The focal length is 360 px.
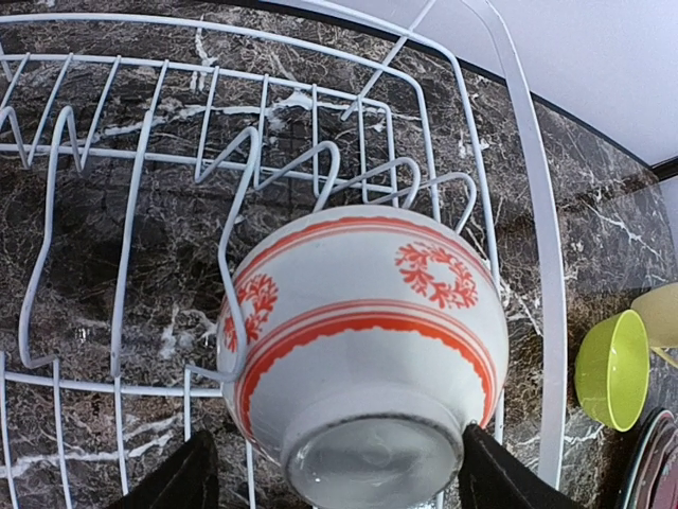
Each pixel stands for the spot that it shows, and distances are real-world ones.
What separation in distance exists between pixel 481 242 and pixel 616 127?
1.368 feet

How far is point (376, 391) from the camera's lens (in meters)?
0.075

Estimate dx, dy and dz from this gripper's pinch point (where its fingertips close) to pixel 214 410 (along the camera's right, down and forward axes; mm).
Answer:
(-61, 25, 75)

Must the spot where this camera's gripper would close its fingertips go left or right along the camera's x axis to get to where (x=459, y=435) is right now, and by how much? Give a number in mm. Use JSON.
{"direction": "right", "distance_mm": 28}

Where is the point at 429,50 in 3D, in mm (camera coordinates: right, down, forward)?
(91, -188, 289)

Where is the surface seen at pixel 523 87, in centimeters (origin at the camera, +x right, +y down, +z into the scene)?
(8.6, -7.5, 13.4)

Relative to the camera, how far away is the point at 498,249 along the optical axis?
0.265 meters

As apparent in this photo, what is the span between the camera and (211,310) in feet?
0.585

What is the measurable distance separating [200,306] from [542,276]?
0.519ft

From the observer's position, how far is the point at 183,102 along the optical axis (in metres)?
0.194

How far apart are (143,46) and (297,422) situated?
239mm

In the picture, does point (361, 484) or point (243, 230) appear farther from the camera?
point (243, 230)

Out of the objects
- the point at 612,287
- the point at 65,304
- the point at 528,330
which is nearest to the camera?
the point at 65,304

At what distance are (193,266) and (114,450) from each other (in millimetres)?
106

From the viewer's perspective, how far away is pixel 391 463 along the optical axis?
3.17 inches

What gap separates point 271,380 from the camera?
0.278ft

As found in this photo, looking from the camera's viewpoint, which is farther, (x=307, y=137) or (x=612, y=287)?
(x=612, y=287)

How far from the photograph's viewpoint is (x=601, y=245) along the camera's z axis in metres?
0.340

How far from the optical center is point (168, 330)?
16.8 cm

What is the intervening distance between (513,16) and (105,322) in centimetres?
40.2

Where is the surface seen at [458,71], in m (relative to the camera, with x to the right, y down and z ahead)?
(0.070, -0.101, 0.173)

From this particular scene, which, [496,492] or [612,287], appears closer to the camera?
[496,492]

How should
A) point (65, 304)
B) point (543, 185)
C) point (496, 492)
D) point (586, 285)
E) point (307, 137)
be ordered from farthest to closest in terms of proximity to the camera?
point (586, 285) > point (307, 137) > point (65, 304) > point (543, 185) > point (496, 492)

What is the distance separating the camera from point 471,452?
80 mm

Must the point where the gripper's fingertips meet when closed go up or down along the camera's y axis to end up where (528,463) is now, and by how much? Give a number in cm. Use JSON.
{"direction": "down", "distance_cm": 11.9}

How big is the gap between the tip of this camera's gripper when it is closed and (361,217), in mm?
65

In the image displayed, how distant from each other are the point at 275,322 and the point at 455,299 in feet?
0.152
